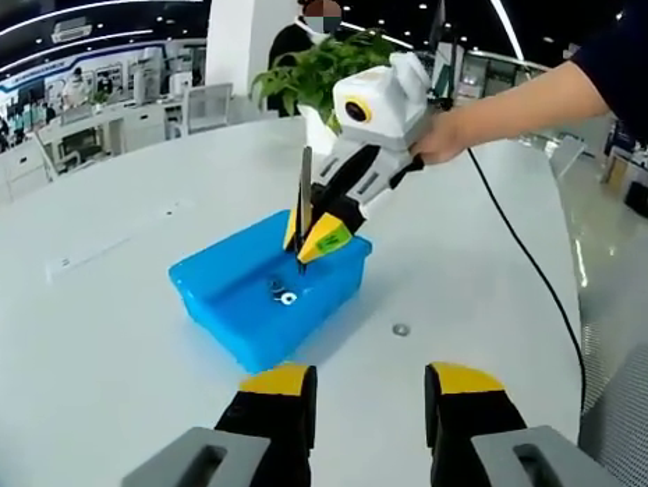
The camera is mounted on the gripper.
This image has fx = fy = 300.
Which one is closer up, point column 166, row 102 or point column 594, row 256? Reply in plain English.
Answer: Looks like point column 594, row 256.
Of point column 358, row 387 and point column 374, row 196, which sits deeper in the scene? Reply in plain English.
Answer: I think point column 374, row 196.
How far would I have to move to get from point column 374, row 196 to point column 358, row 387 in a straight line? Reply in plain English.
Answer: Just about 15.6 centimetres.
In this picture, how far from the camera is point column 415, row 113? Reply in plain English.
Answer: Maybe 22.5 centimetres.
how far away is point column 247, row 282 from the camera in this shot
Reply in plain English.
Answer: I'd estimate 31.0 centimetres.
